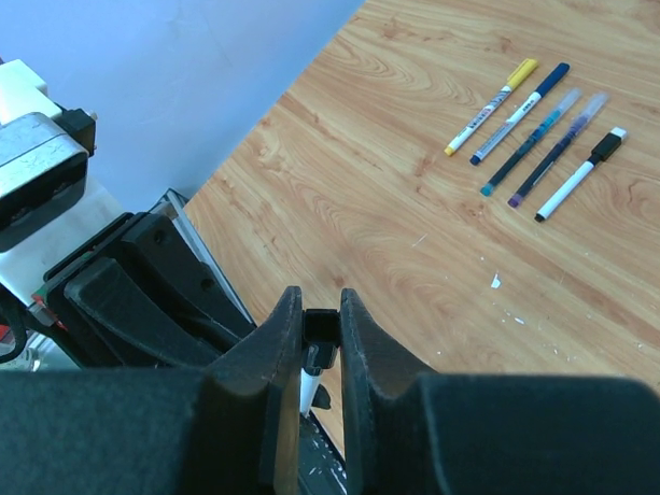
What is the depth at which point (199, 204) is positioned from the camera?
697 mm

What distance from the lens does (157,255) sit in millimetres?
189

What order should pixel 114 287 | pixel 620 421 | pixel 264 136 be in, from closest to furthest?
pixel 620 421 < pixel 114 287 < pixel 264 136

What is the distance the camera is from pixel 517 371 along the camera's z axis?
1.186ft

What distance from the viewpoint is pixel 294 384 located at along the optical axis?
8.6cm

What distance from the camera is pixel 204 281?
0.670 ft

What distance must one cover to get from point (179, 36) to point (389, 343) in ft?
2.205

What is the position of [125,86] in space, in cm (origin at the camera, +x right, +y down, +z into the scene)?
(-30.9, -24.3, 62.2)

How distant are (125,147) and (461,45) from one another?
532mm

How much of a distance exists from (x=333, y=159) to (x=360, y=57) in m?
0.185

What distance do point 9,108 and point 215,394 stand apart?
17.6cm

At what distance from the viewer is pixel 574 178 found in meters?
0.392

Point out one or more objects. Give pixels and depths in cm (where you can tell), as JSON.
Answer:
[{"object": "white pen", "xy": [308, 386]}, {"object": "small black pen cap", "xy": [321, 328], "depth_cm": 13.3}]

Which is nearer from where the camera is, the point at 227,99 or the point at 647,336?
the point at 647,336

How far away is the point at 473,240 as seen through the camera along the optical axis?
428 mm

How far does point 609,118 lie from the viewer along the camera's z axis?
40.5 centimetres

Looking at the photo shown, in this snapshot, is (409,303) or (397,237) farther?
(397,237)

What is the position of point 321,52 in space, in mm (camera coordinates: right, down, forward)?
(-14, -327, 692)
